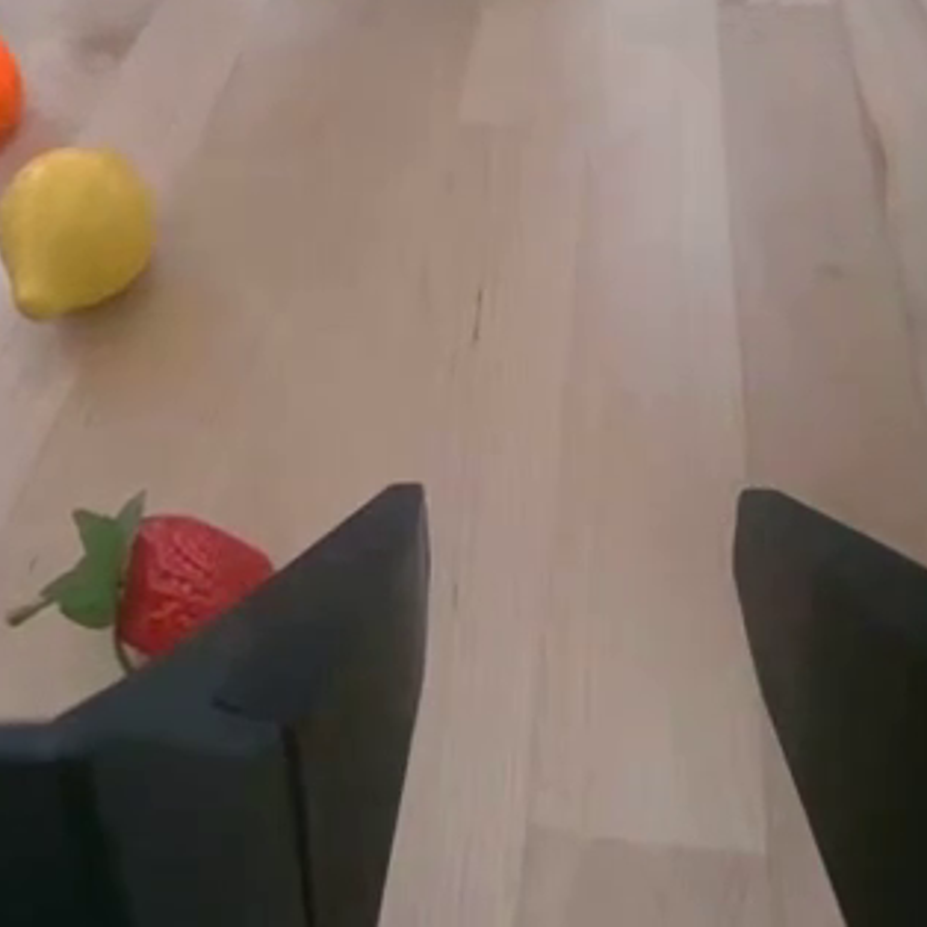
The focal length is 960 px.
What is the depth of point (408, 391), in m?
0.268
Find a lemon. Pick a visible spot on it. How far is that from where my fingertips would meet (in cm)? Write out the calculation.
Where the fingertips would meet: pixel (572, 553), depth ≈ 10.9 cm
Lemon: pixel (78, 202), depth ≈ 27.3 cm
Ahead = object depth - fingertip depth = 27.3 - 10.9 = 16.4 cm
Right of the fingertips ≈ -12.5 cm
Down from the fingertips ≈ -7.2 cm
Total distance = sqrt(ahead^2 + right^2 + down^2) = sqrt(16.4^2 + (-12.5)^2 + (-7.2)^2) = 21.8 cm
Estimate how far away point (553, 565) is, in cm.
23.0
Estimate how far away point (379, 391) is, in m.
0.269
